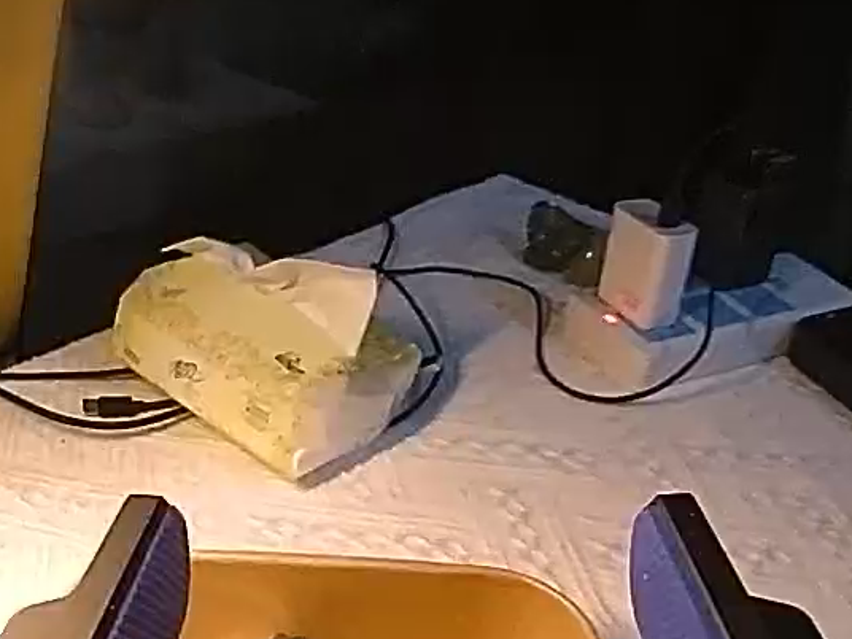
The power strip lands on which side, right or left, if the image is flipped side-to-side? left
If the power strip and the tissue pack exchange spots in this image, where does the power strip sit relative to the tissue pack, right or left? left
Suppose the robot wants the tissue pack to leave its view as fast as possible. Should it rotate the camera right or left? right
